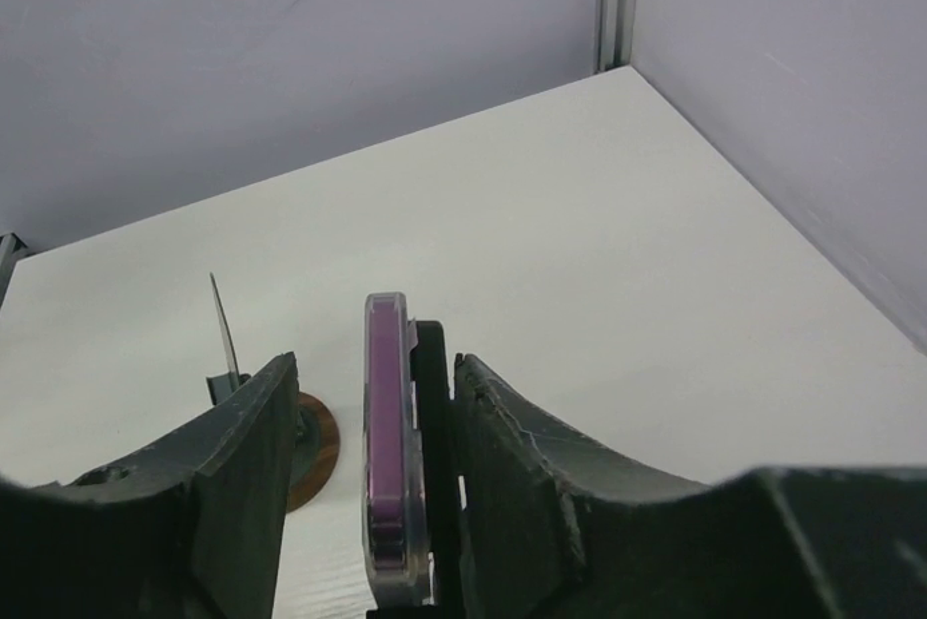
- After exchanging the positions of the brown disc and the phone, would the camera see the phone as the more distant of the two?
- Yes
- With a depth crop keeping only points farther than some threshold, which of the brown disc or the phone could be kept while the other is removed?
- The brown disc
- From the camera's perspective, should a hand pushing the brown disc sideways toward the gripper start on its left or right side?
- Left
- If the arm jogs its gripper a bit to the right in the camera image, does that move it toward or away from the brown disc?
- Away from
